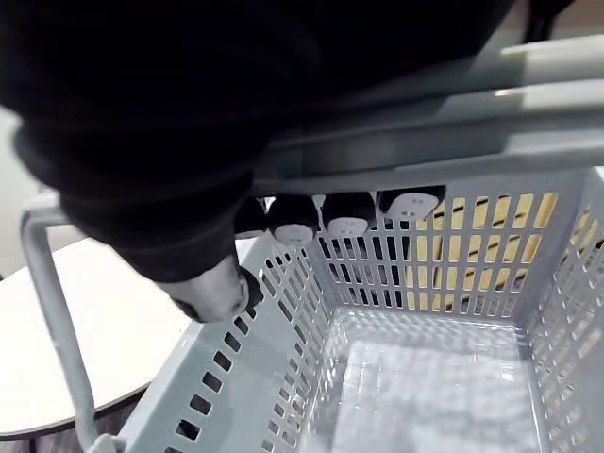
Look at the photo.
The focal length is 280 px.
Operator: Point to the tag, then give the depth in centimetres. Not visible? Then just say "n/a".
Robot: n/a
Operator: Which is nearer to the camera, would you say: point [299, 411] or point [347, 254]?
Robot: Point [299, 411].
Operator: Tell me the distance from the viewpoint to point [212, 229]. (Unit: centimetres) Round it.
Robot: 6 cm.
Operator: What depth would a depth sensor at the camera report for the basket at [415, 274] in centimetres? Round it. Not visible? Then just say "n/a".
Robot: 32 cm.
